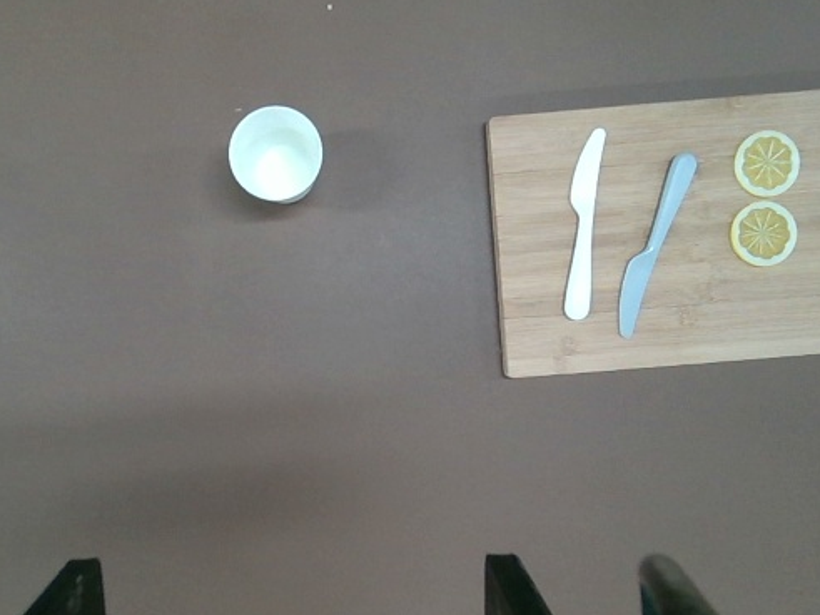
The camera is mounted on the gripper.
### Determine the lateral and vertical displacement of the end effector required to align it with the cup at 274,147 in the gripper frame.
3.8 cm to the left, 16.9 cm up.

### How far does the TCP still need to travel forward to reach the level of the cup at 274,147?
Approx. 40.9 cm.

